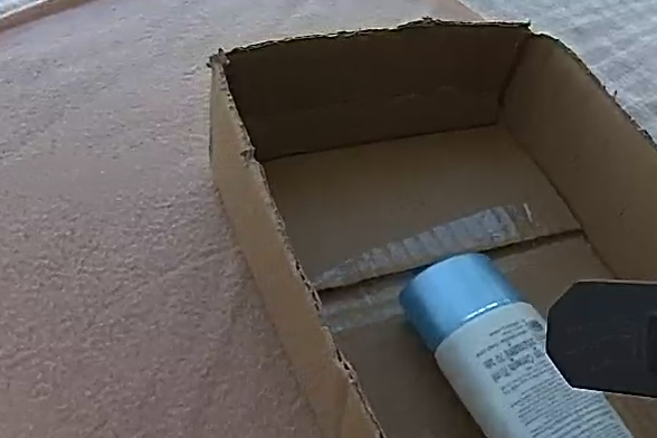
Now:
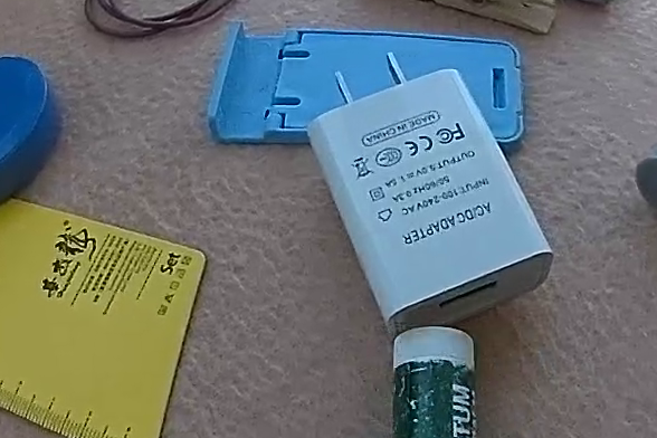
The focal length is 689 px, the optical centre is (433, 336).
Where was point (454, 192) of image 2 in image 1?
out of view
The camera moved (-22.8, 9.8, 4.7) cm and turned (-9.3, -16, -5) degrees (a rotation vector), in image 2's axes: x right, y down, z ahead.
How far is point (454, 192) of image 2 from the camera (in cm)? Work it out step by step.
Same point in image 1: out of view, so can't triangulate
Depth ~ 13.0 cm
